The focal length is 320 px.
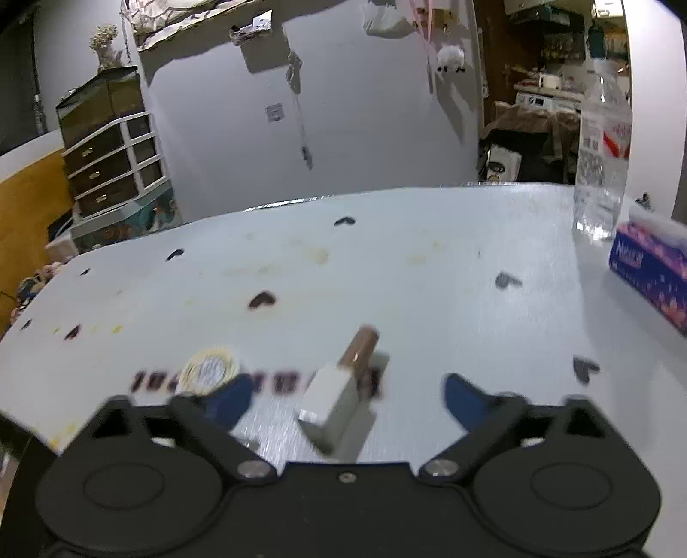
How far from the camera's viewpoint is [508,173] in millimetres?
849

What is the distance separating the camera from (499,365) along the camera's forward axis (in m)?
0.20

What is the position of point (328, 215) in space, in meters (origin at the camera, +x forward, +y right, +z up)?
(0.428, -0.030, 0.113)

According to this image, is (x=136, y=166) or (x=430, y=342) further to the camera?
(x=136, y=166)

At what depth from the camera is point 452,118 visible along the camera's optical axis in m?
0.86

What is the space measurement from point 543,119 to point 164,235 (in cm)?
105.5

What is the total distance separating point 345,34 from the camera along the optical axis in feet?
2.35

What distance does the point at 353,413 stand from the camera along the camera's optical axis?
0.607 feet

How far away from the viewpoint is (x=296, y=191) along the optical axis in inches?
40.88

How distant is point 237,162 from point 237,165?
0.01m

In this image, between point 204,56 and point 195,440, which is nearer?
point 195,440

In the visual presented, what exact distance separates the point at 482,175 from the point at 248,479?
1101 millimetres

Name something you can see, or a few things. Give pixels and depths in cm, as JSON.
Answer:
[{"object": "coin", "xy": [209, 370], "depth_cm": 20.7}, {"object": "copper cylinder", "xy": [360, 346], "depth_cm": 20.3}]

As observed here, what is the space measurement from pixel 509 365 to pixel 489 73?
10.619 feet

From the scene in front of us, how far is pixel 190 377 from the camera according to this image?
8.06 inches

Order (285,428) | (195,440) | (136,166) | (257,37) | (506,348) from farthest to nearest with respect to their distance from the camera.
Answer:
(136,166) → (257,37) → (506,348) → (285,428) → (195,440)

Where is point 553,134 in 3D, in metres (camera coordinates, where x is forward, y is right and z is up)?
(0.759, 0.639, 0.512)

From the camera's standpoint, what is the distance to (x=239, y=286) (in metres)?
0.32
